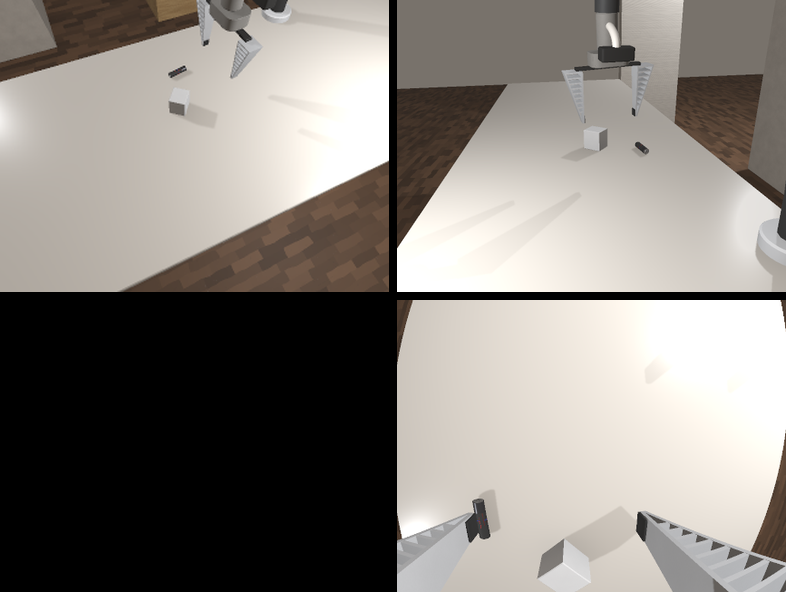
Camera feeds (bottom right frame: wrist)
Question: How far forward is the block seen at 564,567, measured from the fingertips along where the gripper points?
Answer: Roughly 0.060 m.

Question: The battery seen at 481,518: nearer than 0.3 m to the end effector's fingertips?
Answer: Yes.

